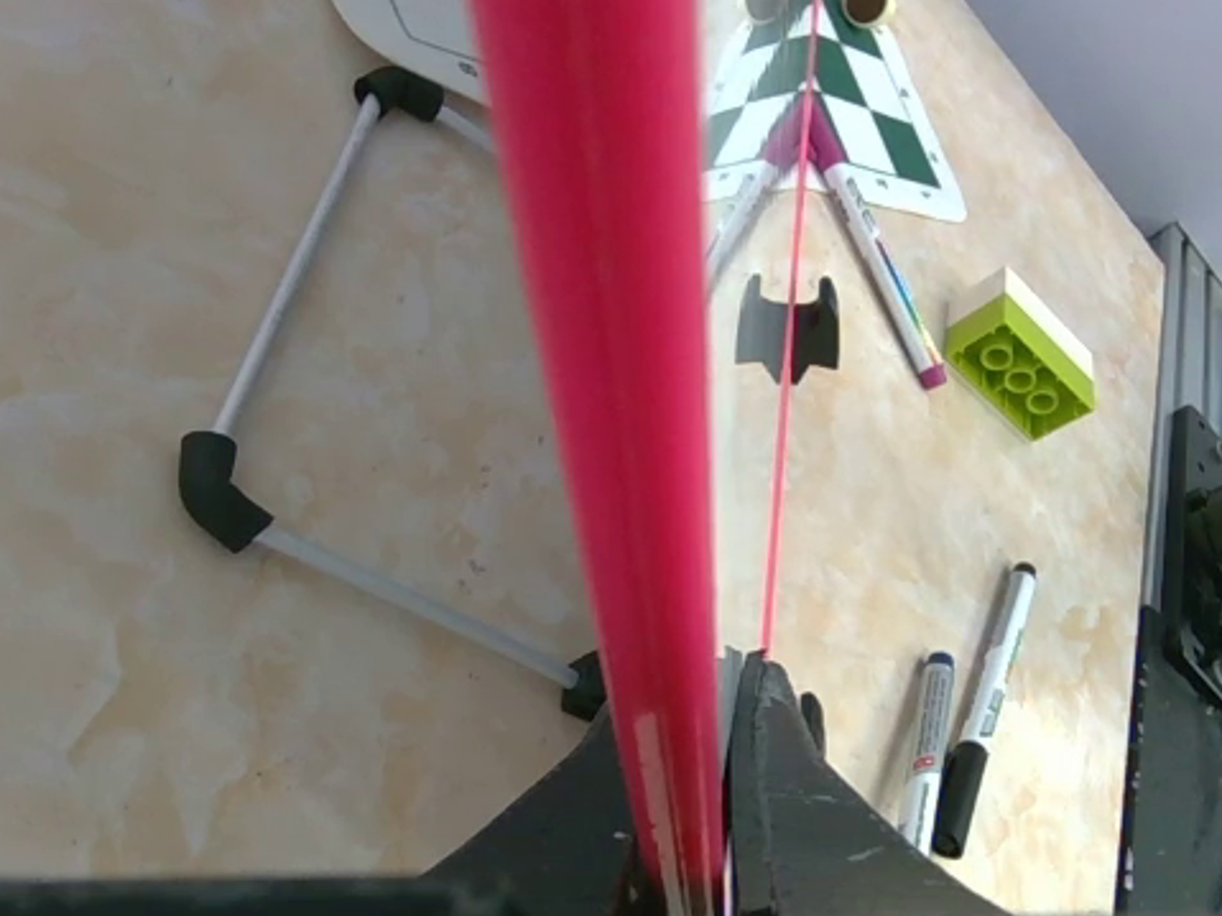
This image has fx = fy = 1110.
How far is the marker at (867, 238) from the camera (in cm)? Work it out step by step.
Physical span ≈ 12.1 cm
Edge pixels: (814, 125), (937, 385)
Span in the image = √((937 − 814)² + (385 − 125)²) = 288 px
Depth = focal length × physical span / span in the image = 1110 × 12.1 / 288 = 46.6 cm
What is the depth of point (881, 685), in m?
0.36
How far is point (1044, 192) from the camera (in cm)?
63.4
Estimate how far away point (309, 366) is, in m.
0.26
